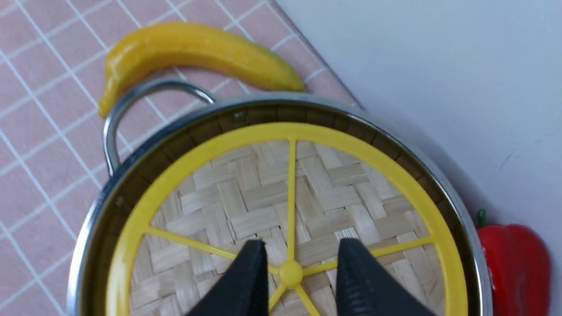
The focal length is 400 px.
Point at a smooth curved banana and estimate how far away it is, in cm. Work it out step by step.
Position in the image: (164, 45)
Edges: (105, 74), (271, 51)
Apparent size = sqrt((271 - 105)**2 + (74 - 51)**2) = 168 px
Physical size ~ 16.7 cm
Depth = focal length * physical size / apparent size = 400 * 16.7 / 168 = 39.8 cm
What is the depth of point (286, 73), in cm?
41.4
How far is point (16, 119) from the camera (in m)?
0.396
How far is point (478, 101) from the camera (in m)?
0.283
